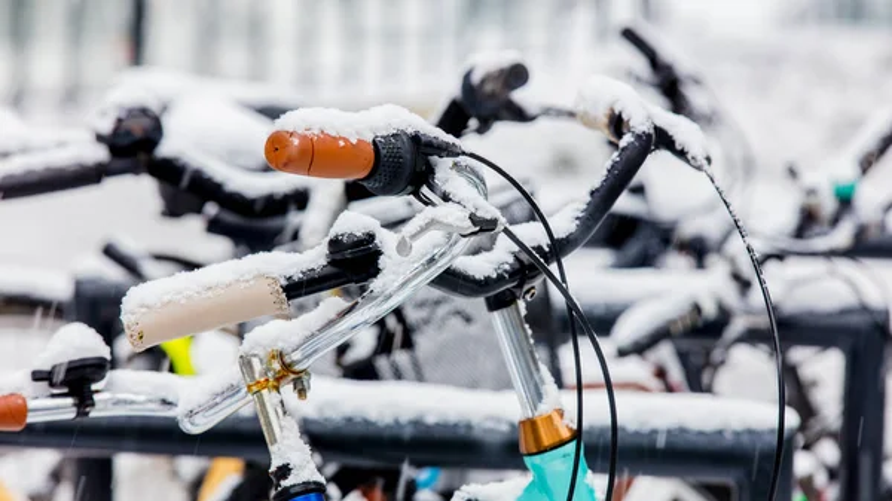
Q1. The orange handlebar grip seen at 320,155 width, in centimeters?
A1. My estimate is 2.8 centimeters.

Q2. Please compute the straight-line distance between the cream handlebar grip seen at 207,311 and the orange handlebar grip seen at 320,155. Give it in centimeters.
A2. Estimated: 13.8 centimeters.

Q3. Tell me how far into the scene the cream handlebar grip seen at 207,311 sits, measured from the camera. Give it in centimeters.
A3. That's 109.4 centimeters.

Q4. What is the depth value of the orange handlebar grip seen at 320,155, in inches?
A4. The depth is 41.6 inches.

